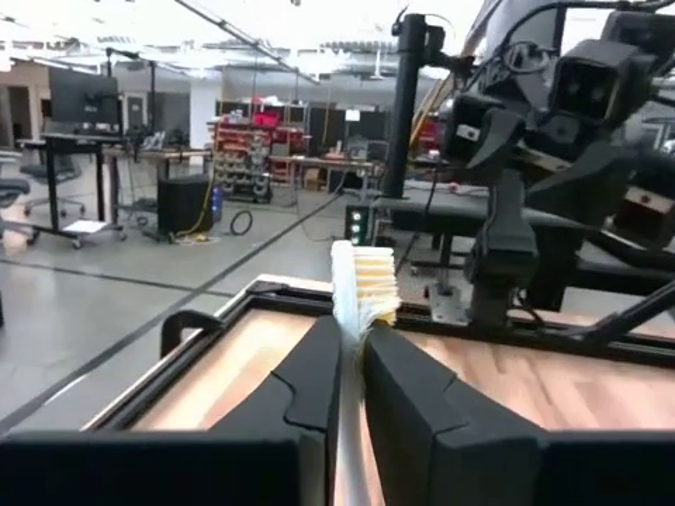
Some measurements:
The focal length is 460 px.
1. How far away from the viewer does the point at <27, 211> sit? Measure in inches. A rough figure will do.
162 in from the camera.
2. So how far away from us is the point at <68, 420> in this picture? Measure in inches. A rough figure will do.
65 in from the camera.
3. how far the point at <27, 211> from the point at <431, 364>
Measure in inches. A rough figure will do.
198 in or so.
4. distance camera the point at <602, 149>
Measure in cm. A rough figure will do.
32 cm from the camera.
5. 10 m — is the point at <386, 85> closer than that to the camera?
Yes
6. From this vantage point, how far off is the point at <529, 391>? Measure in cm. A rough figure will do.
Looks like 55 cm.
